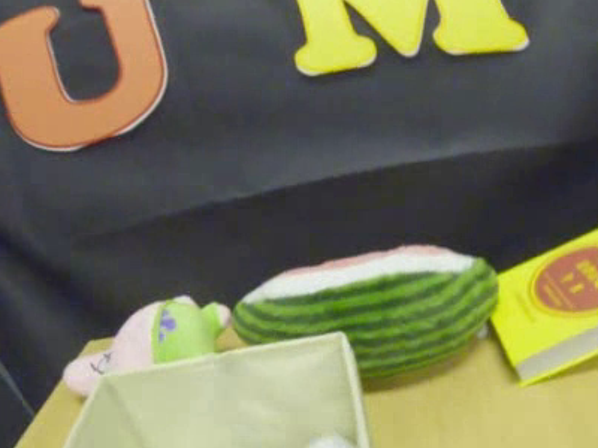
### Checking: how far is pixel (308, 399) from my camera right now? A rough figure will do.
25 cm.

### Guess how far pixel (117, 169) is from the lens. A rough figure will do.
74 cm.

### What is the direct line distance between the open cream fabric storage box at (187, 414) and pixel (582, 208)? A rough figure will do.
72 cm.

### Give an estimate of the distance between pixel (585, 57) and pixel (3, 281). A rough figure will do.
111 cm.

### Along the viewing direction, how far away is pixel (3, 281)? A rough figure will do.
78 cm.

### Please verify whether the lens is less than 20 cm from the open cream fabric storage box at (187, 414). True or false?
False.

